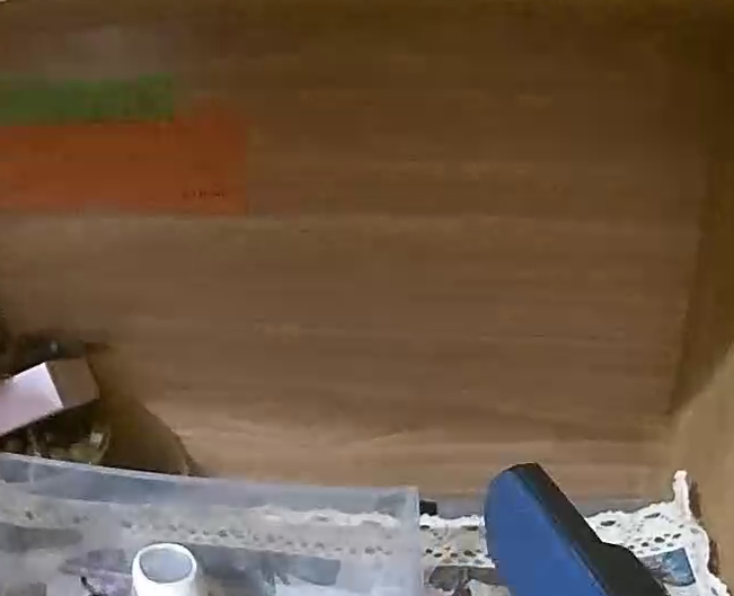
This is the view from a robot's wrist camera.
Q: How far does the point at column 621, row 307 sit from the point at column 445, row 525? (Unit: cm)
A: About 18.7 centimetres.
Q: how far away is the point at column 113, row 156 from the point at column 513, row 258
(Unit: cm)
A: Approximately 27.4 centimetres.
Q: Which is closer to where the photo was taken from, the point at column 723, row 394 or the point at column 621, row 307?
A: The point at column 723, row 394 is closer.
Q: Please verify whether the lens is less than 80 centimetres from the point at column 445, row 525.
A: Yes.
Q: The point at column 513, row 258 or the point at column 730, row 187: which one is farther away from the camera?
A: The point at column 513, row 258 is farther.
Q: The point at column 567, row 114 and the point at column 723, row 394: distance? (Unit: cm)
A: About 20.0 centimetres apart.
Q: Tell me how far into the scene the point at column 567, row 114 sits, measured from the camera. (Unit: cm)
A: Roughly 42.2 centimetres.
Q: Find the distance between the point at column 113, row 156 and the camera. (Unit: cm)
A: Around 43.6 centimetres.
